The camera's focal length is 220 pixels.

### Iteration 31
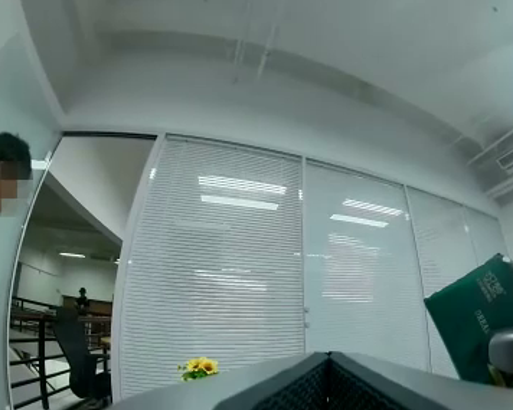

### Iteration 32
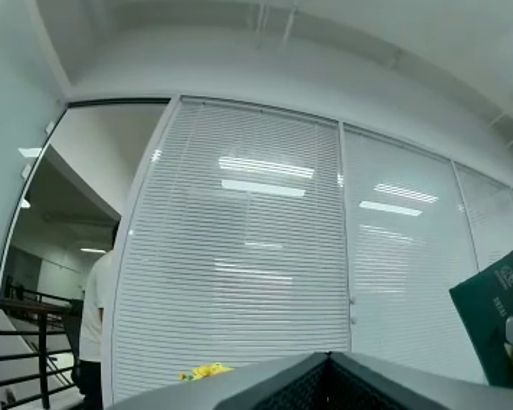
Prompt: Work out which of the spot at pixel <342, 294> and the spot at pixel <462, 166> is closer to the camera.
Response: spot at pixel <342, 294>

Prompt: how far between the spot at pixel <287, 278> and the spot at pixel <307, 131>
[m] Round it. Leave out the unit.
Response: 1.0

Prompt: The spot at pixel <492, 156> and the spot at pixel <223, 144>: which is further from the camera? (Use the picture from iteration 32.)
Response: spot at pixel <492, 156>

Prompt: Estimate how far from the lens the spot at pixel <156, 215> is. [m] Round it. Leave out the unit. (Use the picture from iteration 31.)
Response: 1.4

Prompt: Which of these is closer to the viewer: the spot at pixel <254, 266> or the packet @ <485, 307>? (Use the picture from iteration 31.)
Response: packet @ <485, 307>

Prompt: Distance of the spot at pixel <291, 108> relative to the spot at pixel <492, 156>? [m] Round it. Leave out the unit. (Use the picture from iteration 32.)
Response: 2.4

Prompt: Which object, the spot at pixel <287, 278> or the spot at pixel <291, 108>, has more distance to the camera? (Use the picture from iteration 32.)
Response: spot at pixel <291, 108>

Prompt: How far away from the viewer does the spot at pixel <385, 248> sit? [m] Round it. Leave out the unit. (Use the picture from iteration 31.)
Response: 1.5

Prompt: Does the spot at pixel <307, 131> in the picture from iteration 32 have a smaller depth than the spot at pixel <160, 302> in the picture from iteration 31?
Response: No

